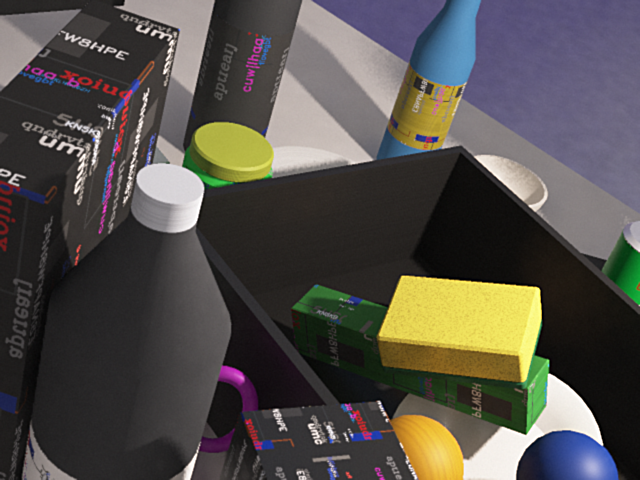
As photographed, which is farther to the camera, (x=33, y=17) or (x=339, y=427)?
(x=33, y=17)

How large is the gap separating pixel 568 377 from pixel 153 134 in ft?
1.410

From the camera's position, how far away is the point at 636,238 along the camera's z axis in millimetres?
915

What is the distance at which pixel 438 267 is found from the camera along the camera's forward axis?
40.58 inches

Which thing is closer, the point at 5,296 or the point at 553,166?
the point at 5,296

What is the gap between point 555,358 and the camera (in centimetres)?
93.4

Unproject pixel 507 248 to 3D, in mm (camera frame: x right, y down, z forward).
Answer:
(158, 7, 956)

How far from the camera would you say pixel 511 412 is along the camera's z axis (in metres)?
0.786

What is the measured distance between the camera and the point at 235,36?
3.266ft

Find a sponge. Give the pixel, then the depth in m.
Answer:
(461, 331), 0.768 m

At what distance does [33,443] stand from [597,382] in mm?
492

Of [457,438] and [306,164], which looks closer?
[457,438]

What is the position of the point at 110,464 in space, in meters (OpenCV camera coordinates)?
(-0.101, 0.108, 0.546)

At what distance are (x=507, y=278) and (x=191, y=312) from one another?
0.495m

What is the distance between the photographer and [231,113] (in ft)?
3.409

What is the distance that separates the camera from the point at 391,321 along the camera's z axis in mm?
787

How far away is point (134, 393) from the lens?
0.518 metres

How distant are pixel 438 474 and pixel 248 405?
0.428ft
